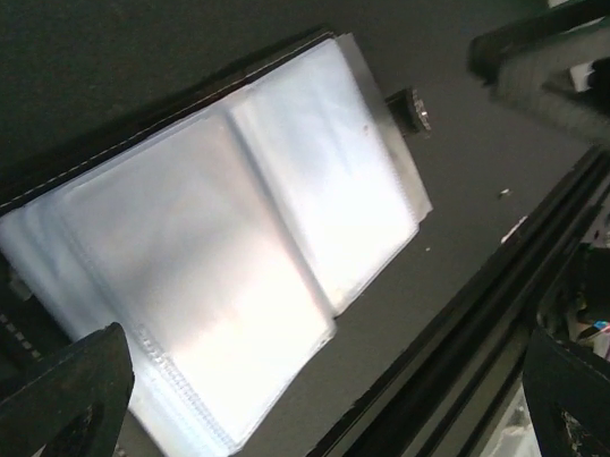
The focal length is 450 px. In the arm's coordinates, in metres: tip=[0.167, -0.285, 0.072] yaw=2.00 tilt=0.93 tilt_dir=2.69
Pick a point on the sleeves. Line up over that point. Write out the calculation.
Sleeves: pixel (234, 301)
Where the gripper would land: (202, 323)
Offset right in the image: about 0.011 m
Offset up in the image: about 0.006 m
Image right, in the arm's axes = (cos(yaw), sin(yaw)) = (cos(2.00), sin(2.00)) = (-0.416, 0.909)
Image up, in the arm's axes = (-sin(yaw), cos(yaw)) = (-0.909, -0.416)
Move = offset right * image right + offset up * image up = 0.011 * (-0.416, 0.909) + 0.006 * (-0.909, -0.416) = (-0.010, 0.008) m
New position = tip + move = (0.167, -0.285) + (-0.010, 0.008) = (0.157, -0.277) m
Distance to move = sqrt((-0.010)^2 + 0.008^2) = 0.013 m
Lined up to begin with (within 0.02 m)? 0.013 < 0.02, so yes
